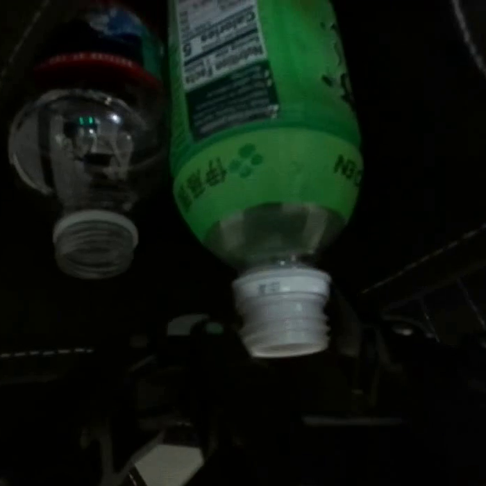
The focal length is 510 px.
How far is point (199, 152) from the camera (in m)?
0.15
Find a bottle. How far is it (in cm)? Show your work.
Pixel: (266, 137)
Opposite edges: (174, 179), (361, 176)
Size in pixels = √((361 − 174)² + (179 − 176)²) = 187 px
Real size ≈ 5.6 cm
Distance = focal length × real size / size in pixels = 510 × 5.6 / 187 = 15.3 cm
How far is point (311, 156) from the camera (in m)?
0.14
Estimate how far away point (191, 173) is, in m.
0.15
